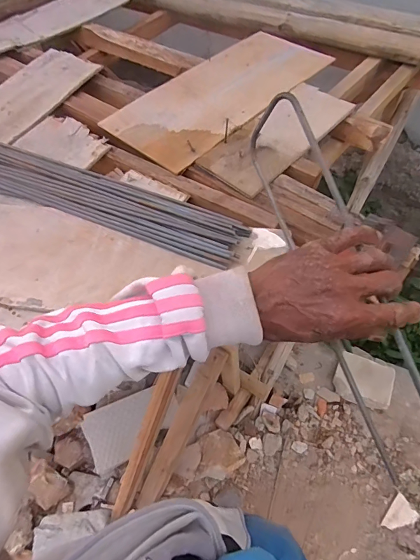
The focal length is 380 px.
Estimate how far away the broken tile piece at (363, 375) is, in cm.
142.4
